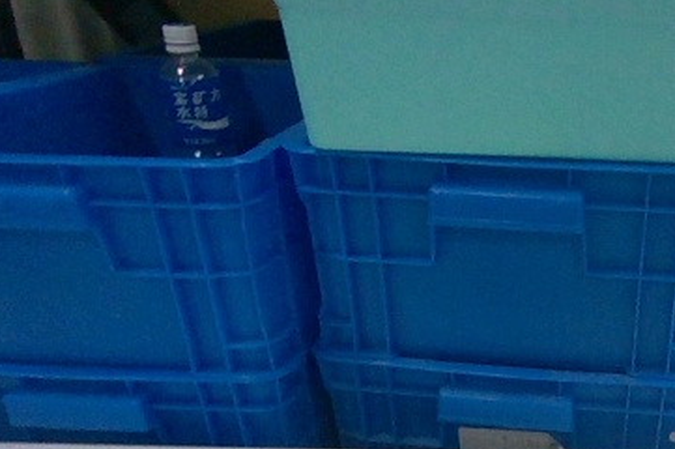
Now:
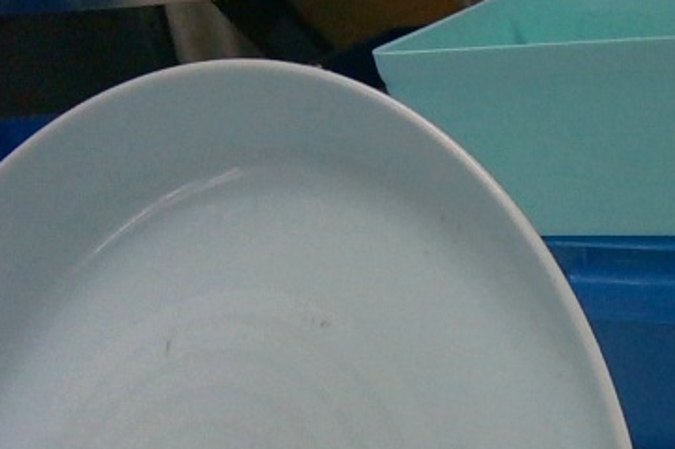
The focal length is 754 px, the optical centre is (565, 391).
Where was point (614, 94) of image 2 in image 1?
[470, 30]
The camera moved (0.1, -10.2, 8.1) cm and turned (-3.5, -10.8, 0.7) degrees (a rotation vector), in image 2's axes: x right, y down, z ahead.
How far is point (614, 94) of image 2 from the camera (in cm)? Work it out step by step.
Match in image 1: (470, 30)
Lens distortion: small
Corrected for the turn = (470, 30) rotated by (3.5, 10.8, -0.7) degrees = (607, -25)
Disparity in y = -25 - 94 = -119 px
Pixels from centre = -25 - 391 = -416 px
Depth = (focal length · move down - pixels from centre · move ahead) / disparity = (754 · (-10.2) - (-416) · 8.1) / (-119) = (-7690.8 - (-3369.6)) / (-119) = -4321.2 / (-119) = 36.3 cm
